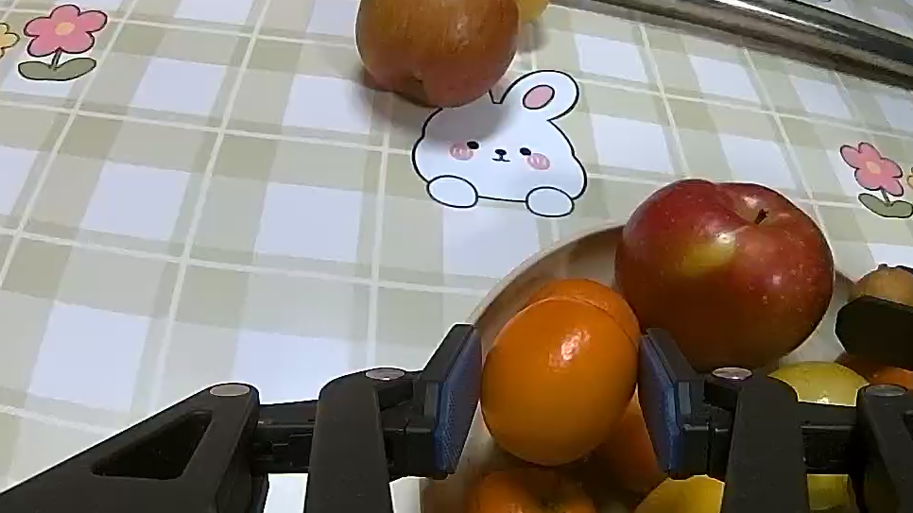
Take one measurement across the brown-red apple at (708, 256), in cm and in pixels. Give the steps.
Physical span ≈ 6.6 cm
Edges: (642, 202), (807, 337)
Apparent span = √((807 - 642)² + (337 - 202)²) = 213 px
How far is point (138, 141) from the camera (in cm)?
23.4
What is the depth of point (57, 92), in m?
0.235
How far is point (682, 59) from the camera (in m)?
0.372
